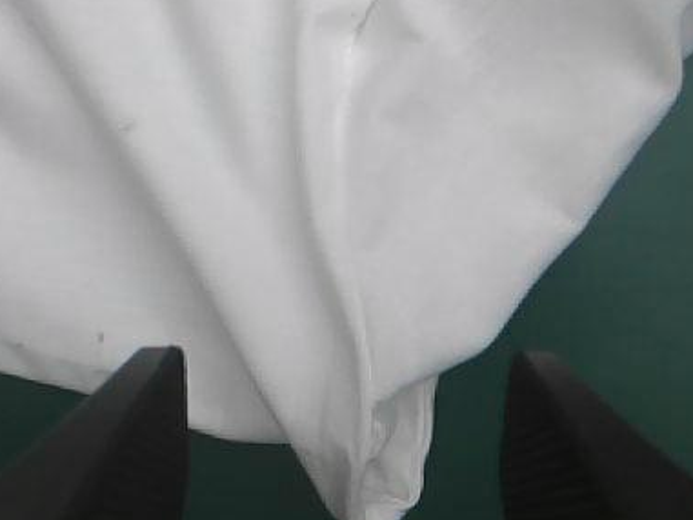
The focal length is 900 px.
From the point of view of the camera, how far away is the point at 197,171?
25.9 centimetres

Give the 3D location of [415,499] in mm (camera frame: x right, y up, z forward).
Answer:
(20, -69, 270)

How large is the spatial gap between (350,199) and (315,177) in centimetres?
1.2

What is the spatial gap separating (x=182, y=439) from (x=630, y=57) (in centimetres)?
16.8

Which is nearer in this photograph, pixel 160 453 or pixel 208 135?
pixel 160 453

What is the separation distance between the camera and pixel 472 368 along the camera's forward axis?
270mm

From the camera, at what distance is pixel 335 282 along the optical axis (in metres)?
0.264

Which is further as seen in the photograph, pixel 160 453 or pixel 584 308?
pixel 584 308

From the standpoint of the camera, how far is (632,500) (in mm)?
86

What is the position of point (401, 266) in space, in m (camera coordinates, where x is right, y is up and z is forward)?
(0.016, -0.002, 0.263)

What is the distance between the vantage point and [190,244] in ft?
0.853

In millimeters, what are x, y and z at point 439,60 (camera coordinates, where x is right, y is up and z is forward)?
(27, 57, 256)

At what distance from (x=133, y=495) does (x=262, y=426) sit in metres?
0.179

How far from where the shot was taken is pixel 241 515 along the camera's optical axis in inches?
11.17

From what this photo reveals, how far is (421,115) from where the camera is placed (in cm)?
25.8

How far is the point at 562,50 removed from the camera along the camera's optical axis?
0.808 ft

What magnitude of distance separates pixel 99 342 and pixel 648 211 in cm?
16.7

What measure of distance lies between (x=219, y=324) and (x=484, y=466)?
0.089 meters

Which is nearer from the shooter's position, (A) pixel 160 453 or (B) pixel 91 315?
(A) pixel 160 453

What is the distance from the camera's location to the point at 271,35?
0.256 m
